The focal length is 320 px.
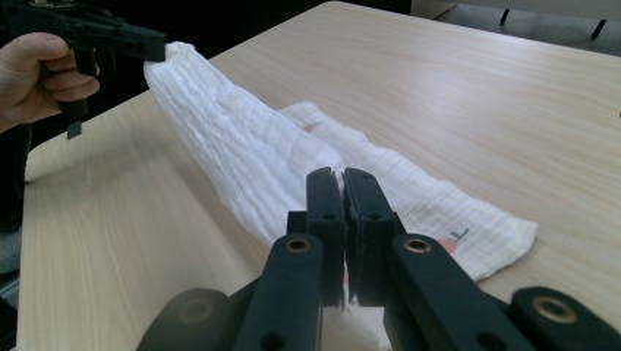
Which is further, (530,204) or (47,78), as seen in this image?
(47,78)

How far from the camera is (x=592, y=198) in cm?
22.8

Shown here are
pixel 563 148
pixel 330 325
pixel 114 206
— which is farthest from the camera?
pixel 114 206

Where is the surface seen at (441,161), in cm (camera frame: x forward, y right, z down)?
(28.4, 11.7, -1.2)

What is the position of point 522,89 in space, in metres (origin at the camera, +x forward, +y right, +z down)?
(0.326, 0.219, -0.088)

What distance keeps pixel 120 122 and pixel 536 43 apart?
0.572 meters

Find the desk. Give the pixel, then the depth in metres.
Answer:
[475, 88], 0.344 metres

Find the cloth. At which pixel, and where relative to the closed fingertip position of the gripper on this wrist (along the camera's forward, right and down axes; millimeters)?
(242, 154), offset (89, -52, -20)

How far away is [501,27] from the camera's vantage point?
1.673m

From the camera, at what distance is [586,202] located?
8.94 inches

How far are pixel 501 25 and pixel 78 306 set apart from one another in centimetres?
207.5

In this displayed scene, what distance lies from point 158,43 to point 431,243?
292mm

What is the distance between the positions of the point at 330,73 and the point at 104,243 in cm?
33.2

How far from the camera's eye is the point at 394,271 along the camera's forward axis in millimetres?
68

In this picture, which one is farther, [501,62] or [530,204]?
[501,62]

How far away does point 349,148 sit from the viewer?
319 millimetres

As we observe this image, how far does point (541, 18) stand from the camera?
5.379ft

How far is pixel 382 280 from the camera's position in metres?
0.077

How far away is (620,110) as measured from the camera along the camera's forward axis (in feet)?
0.915
